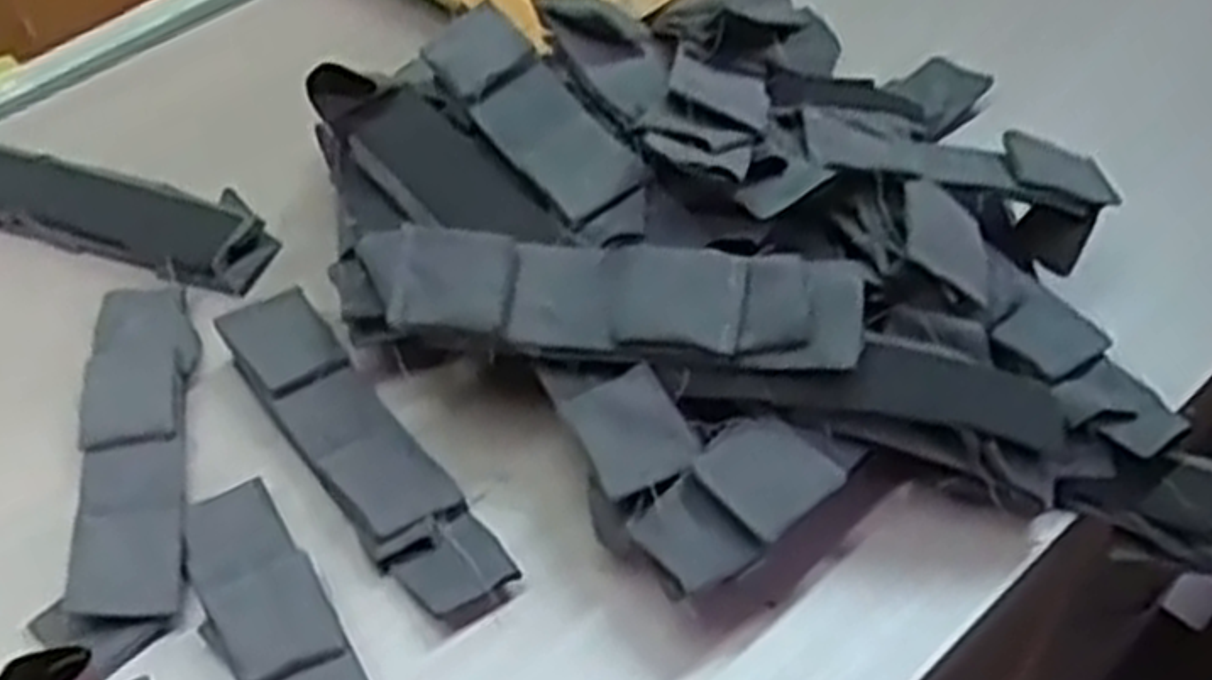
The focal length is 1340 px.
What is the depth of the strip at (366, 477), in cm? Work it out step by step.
Opposite edges: (246, 305), (481, 613)
Real span ≈ 17.5 cm
Span in pixels = √((481 − 246)² + (613 − 305)²) = 387 px
Distance from the camera = focal length × real span / span in pixels = 1340 × 17.5 / 387 = 60.6 cm
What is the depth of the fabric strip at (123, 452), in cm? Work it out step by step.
Opposite edges: (145, 289), (121, 620)
Real span ≈ 15.0 cm
Span in pixels = √((145 − 121)² + (620 − 289)²) = 332 px
Distance from the camera = focal length × real span / span in pixels = 1340 × 15.0 / 332 = 60.5 cm
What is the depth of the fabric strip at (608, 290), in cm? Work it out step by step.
Opposite edges: (374, 280), (862, 321)
Real span ≈ 20.8 cm
Span in pixels = √((862 − 374)² + (321 − 280)²) = 490 px
Distance from the camera = focal length × real span / span in pixels = 1340 × 20.8 / 490 = 56.9 cm
